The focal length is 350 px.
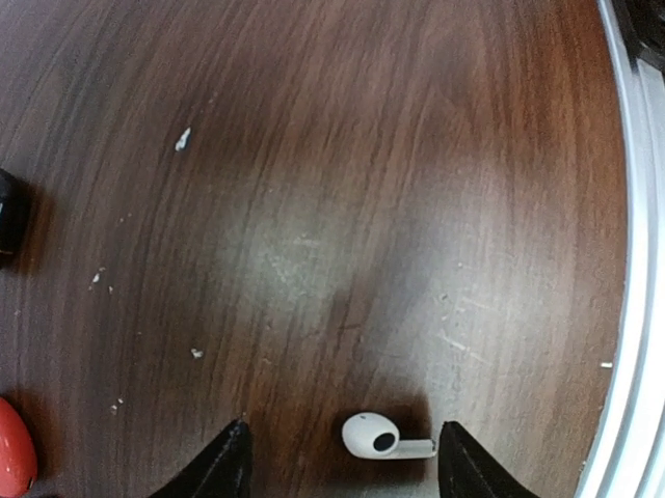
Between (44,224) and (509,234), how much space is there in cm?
18.4

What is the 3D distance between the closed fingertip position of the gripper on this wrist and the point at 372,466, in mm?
20

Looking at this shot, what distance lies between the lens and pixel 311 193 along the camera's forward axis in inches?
4.44

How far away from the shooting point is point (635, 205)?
11.3cm

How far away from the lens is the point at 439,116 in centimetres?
11.7

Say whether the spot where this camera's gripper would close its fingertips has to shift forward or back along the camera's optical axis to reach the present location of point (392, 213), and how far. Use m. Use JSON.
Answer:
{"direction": "forward", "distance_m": 0.019}

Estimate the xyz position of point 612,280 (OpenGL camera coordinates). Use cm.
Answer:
(10.7, -0.8, -11.0)

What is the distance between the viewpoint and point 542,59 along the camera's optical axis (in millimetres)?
122

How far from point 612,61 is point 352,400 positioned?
7.97 inches

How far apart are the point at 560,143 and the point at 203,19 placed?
0.531 ft

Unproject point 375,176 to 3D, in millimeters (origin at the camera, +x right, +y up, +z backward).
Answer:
(11, 28, -114)

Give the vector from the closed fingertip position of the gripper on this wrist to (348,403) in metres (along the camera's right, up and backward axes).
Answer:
(0.001, 0.007, -0.012)

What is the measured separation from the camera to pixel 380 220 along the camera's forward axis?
112 mm

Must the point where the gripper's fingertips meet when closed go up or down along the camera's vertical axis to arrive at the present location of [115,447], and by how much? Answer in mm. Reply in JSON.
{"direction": "down", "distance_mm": 18}

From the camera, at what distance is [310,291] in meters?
0.109

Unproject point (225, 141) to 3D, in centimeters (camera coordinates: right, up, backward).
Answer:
(-4.1, 4.2, -11.5)

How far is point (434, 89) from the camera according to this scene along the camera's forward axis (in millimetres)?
118

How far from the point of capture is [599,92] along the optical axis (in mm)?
120

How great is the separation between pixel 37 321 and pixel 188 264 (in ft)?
0.258

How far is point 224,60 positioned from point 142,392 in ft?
0.426

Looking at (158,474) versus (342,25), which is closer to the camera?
(158,474)

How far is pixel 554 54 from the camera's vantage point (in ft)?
0.401

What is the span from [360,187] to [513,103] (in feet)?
0.241
